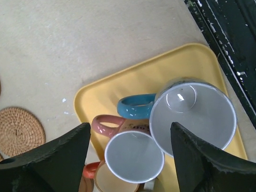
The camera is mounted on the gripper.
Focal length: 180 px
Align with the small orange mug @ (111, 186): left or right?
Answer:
left
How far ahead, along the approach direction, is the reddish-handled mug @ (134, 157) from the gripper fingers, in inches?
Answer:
1.0
